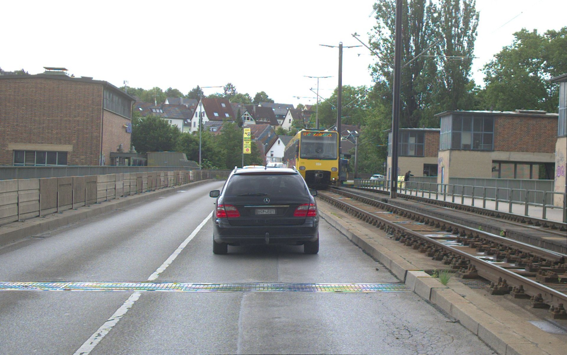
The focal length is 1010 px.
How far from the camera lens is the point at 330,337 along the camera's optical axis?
8.87 meters

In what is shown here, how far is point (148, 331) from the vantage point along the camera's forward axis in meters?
9.05

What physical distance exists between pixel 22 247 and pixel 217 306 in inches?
312

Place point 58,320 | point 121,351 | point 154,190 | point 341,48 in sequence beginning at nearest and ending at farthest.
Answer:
point 121,351
point 58,320
point 154,190
point 341,48

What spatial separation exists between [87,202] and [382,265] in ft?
50.8

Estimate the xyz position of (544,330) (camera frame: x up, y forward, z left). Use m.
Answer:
(-1.27, 8.27, -2.15)

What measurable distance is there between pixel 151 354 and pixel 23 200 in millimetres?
14221

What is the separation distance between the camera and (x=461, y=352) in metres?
8.09

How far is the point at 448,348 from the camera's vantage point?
8300 mm

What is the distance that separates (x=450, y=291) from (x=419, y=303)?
0.42 meters

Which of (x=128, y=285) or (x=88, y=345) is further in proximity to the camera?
(x=128, y=285)

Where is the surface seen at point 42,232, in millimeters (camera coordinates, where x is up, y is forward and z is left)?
(-1210, 20919, 4953)

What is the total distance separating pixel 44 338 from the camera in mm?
8573

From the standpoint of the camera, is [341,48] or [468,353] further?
[341,48]

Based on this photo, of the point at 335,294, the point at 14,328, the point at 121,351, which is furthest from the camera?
the point at 335,294

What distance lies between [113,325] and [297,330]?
1670 mm

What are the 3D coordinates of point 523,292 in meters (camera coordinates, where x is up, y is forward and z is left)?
(-1.27, 10.95, -2.61)

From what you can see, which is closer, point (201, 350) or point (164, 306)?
point (201, 350)

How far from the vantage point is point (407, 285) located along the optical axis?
42.3 feet

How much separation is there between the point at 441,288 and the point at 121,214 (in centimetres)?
1923

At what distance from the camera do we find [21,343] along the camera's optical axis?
8294mm

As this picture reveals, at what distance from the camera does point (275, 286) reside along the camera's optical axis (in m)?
12.7

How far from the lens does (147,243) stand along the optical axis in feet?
63.2
